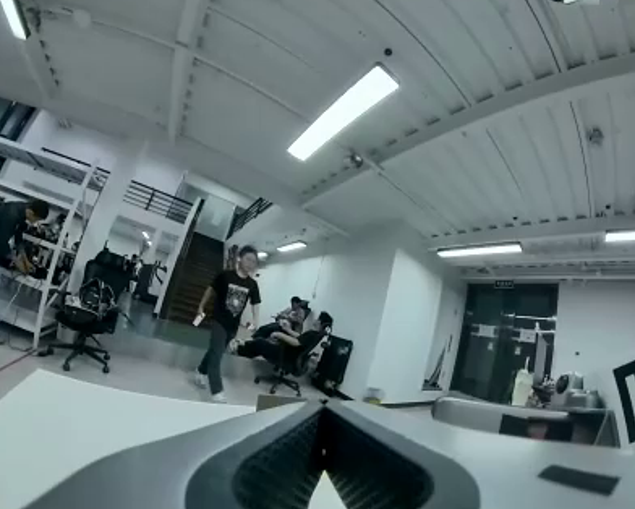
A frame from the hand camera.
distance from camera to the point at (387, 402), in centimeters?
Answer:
319.7 cm.
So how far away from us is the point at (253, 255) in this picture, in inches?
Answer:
95.4 in.
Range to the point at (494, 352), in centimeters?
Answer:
386.8 cm.
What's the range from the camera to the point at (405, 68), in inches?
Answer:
60.6 in.
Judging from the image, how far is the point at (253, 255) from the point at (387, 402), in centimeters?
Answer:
290.8 cm.
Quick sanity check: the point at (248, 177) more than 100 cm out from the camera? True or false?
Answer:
True.
